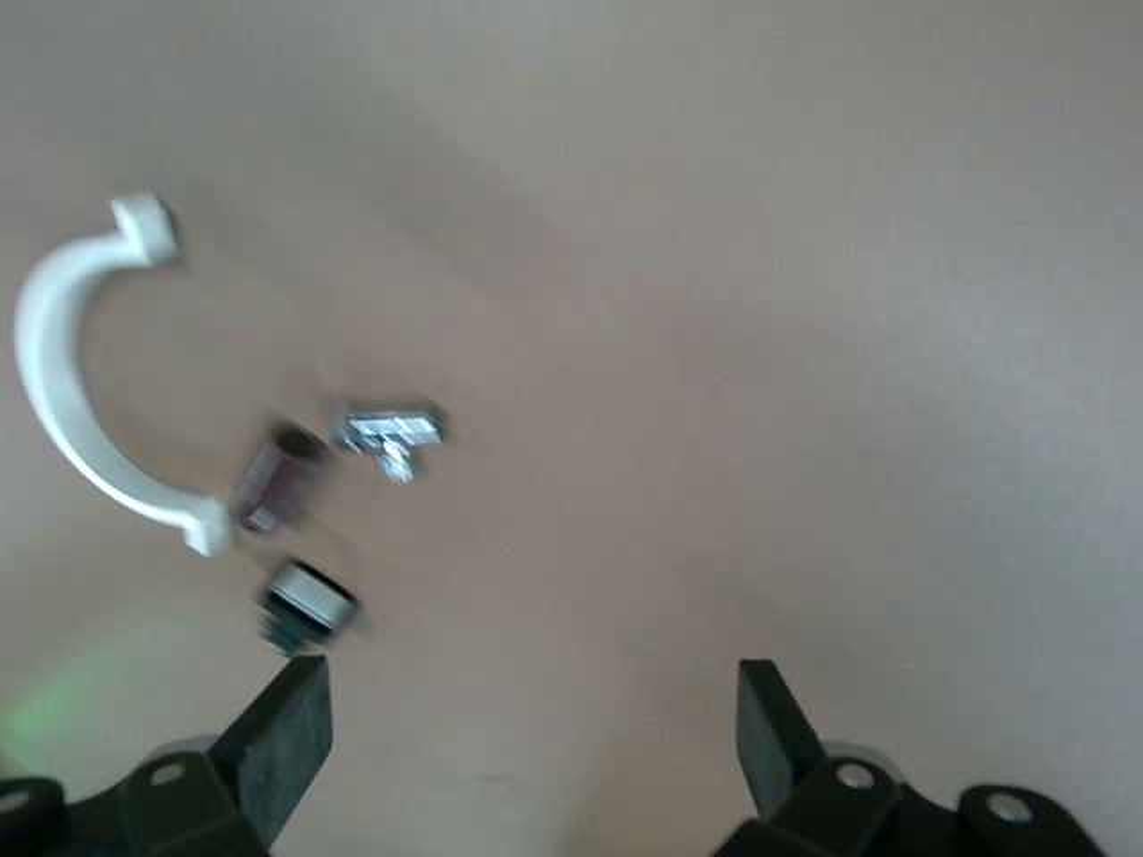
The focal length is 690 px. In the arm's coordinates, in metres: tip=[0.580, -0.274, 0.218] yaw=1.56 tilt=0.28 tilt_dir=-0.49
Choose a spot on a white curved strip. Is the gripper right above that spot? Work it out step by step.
White curved strip: pixel (61, 284)
Going straight down, the gripper lands at: (609, 420)
Offset right in the picture ≈ -0.292 m
Offset up in the picture ≈ 0.075 m
Picture right, in the arm's axes = (cos(yaw), sin(yaw)) = (cos(1.56), sin(1.56)) = (0.011, 1.000)
Picture up, in the arm's axes = (-sin(yaw), cos(yaw)) = (-1.000, 0.011)
Move = offset right × picture right + offset up × picture up = -0.292 × (0.011, 1.000) + 0.075 × (-1.000, 0.011) = (-0.078, -0.291) m
New position = tip + move = (0.580, -0.274) + (-0.078, -0.291) = (0.502, -0.565) m
Distance to move = √((-0.078)² + (-0.291)²) = 0.301 m
Lined up (within 0.02 m)? 0.301 ≥ 0.02, so no
